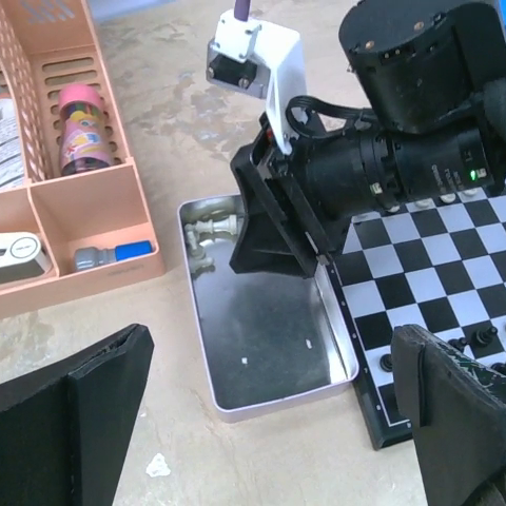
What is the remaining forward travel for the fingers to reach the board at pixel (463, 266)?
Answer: 8.4 in
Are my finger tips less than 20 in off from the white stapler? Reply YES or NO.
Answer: YES
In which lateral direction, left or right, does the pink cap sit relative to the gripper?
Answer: Left
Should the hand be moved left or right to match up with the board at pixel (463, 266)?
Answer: Right
